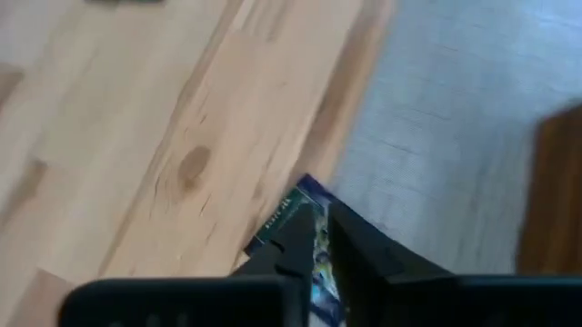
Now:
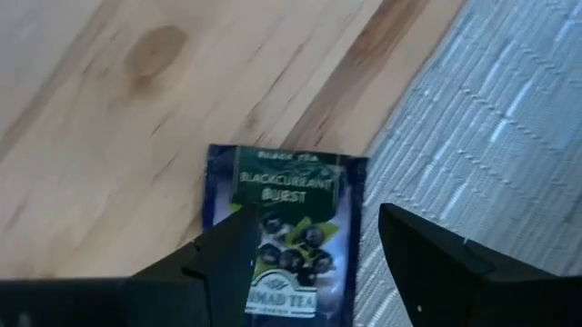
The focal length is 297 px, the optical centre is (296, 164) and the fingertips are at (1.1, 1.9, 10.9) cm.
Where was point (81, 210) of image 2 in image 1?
[168, 264]
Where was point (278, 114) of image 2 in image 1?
[274, 182]
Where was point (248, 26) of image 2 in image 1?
[244, 134]
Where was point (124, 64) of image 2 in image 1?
[177, 175]
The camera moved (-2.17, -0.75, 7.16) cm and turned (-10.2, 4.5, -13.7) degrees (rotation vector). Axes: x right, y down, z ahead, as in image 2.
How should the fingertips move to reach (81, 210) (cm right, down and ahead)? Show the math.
Match in image 1: (168, 264)
Lens distortion: small
Corrected for the turn = (168, 264) rotated by (10.2, -4.5, 13.7) degrees = (130, 176)
Disparity in x = 130 - 81 = 49 px
Pixels from centre = 130 - 296 = -166 px
Depth = (focal length * move right - pixels from centre * move ahead) / disparity = (297 * (-2.17) - (-166) * 7.16) / 49 = (-644.49 - (-1188.56)) / 49 = 544.07 / 49 = 11.1 cm
Right of the camera ~ -8.2 cm
Down from the camera ~ 1.8 cm
Offset = (right, down, depth) - fingertips = (-8.2, 1.8, 11.1) - (1.1, 1.9, 10.9) = (-9.3, -0.1, 0.2) cm
Between the fingers? no
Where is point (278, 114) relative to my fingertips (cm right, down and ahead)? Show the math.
Match in image 1: (274, 182)
Lens distortion: small
Corrected for the turn = (274, 182) rotated by (10.2, -4.5, 13.7) degrees = (253, 121)
Disparity in x = 253 - 278 = -25 px
Pixels from centre = 253 - 296 = -43 px
Depth = (focal length * move right - pixels from centre * move ahead) / disparity = (297 * (-2.17) - (-43) * 7.16) / (-25) = (-644.49 - (-307.88)) / (-25) = -336.61 / (-25) = 13.5 cm
Right of the camera = (x - centre x) * depth / focal length = (278 - 296) * 13.5 / 297 = -0.8 cm
Down from the camera = (y - centre y) * depth / focal length = (114 - 164) * 13.5 / 297 = -2.3 cm
Offset = (right, down, depth) - fingertips = (-0.8, -2.3, 13.5) - (1.1, 1.9, 10.9) = (-1.9, -4.2, 2.6) cm
Between the fingers? no
